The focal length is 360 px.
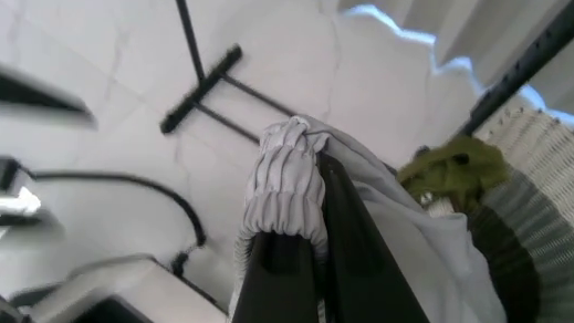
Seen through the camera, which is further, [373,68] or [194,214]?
[373,68]

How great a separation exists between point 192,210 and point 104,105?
48.8cm

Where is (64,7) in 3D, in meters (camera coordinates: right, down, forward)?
(-0.854, -0.593, 1.351)

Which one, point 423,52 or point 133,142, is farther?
point 423,52

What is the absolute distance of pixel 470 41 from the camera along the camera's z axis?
3.913 feet

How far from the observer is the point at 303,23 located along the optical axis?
1372mm

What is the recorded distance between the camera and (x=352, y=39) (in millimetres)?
1350

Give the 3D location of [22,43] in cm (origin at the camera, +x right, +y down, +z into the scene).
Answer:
(-95.3, -42.5, 125.7)

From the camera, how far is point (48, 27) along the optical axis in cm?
130.3

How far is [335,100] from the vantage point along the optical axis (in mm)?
1224

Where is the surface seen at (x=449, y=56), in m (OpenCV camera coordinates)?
(0.561, -0.361, 1.255)

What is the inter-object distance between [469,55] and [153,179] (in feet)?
3.70

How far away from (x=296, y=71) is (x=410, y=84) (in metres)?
0.40

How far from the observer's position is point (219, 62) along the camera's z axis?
1231mm

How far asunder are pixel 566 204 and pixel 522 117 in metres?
0.20

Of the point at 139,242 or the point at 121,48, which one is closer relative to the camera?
the point at 139,242

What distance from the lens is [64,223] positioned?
0.98 metres

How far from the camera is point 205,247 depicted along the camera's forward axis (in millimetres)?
984

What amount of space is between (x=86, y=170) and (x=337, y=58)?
919 millimetres

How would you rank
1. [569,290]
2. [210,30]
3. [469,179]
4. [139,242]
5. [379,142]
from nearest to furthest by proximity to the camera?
[469,179], [569,290], [139,242], [379,142], [210,30]

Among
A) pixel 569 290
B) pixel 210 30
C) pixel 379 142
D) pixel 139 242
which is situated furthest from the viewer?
pixel 210 30

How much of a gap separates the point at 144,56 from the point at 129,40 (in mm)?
100

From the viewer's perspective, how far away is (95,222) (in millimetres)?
990
